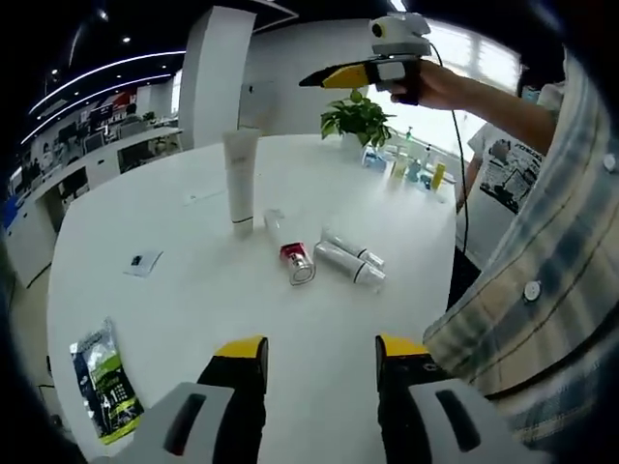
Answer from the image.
The z-distance from the camera to the spot at pixel (x=226, y=128) is two hundred twenty-four centimetres.
The vector from the spot at pixel (x=409, y=119) to the spot at pixel (x=421, y=364) has a length of two hundred forty-two centimetres.
From the camera's viewpoint, the farther of the spot at pixel (x=221, y=301) and the spot at pixel (x=394, y=178) is the spot at pixel (x=394, y=178).
Relative to the camera, the spot at pixel (x=421, y=364) sits at a depth of seven centimetres.
Measured from the camera, the spot at pixel (x=249, y=126) sits behind the spot at pixel (x=409, y=119) by one hundred eleven centimetres.
